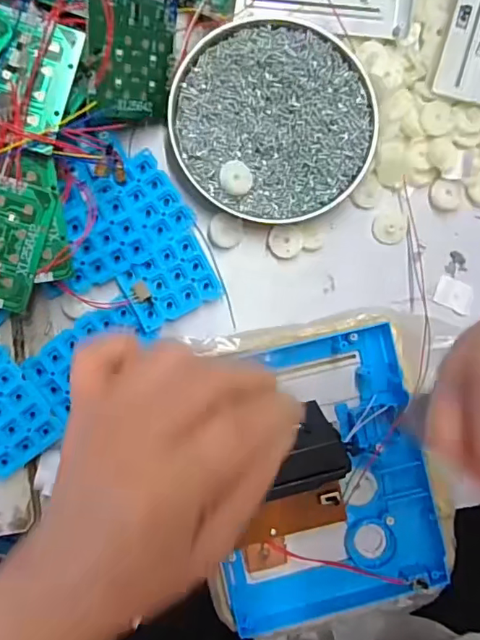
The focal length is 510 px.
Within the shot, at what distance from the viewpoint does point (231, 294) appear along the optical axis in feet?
1.154

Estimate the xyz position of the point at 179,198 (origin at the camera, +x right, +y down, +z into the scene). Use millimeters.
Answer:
(-42, -83, 342)

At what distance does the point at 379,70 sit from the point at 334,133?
5.8 cm

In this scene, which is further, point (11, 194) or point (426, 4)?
point (426, 4)

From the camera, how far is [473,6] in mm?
344

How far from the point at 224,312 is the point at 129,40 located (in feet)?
0.590

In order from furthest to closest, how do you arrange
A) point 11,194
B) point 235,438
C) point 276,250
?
point 276,250
point 11,194
point 235,438

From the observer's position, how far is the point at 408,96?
0.349m

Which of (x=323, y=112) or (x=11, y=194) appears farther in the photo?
(x=323, y=112)

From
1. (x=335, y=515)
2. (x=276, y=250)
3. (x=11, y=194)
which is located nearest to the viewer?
(x=11, y=194)

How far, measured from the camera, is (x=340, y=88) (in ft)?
1.113

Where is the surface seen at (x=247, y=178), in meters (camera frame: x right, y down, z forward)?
(0.005, -0.095, 0.338)

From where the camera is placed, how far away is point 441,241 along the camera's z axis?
0.367 metres

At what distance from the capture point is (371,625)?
1.084ft

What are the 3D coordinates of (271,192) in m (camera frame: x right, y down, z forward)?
(0.021, -0.088, 0.345)

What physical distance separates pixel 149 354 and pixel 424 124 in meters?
0.265

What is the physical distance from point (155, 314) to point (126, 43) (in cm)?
16.6

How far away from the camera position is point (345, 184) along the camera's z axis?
34.0 centimetres

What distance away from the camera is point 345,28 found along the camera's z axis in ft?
1.128

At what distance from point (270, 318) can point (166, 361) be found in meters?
0.158

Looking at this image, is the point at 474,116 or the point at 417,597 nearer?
the point at 417,597

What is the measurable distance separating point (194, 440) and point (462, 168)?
28.4 cm

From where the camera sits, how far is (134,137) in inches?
13.66
